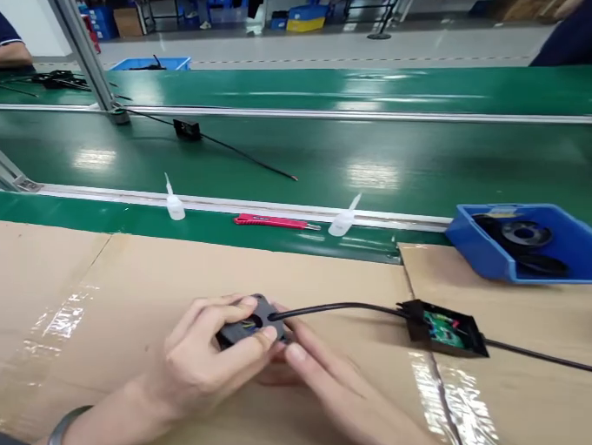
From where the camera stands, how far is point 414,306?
350 millimetres

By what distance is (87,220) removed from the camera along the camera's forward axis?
1.292 feet

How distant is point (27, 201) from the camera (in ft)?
1.30

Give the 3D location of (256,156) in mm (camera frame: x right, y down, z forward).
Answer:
(-87, -195, 613)

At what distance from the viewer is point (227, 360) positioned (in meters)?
0.18

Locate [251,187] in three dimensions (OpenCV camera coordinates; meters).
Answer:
(-0.104, -0.110, 0.647)

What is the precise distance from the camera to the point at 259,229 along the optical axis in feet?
1.41

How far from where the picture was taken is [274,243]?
0.42 m

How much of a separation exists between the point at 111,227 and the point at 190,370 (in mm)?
342

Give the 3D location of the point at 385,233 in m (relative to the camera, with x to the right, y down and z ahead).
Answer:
(0.124, 0.021, 0.477)

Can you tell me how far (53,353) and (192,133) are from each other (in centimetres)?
60.1

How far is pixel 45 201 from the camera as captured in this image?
1.330 feet

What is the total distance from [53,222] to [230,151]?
0.42m

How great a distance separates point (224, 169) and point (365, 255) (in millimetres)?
402

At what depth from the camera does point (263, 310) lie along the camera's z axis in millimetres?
252

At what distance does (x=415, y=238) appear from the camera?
47.8 cm

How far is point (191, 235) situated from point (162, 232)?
4.9 centimetres
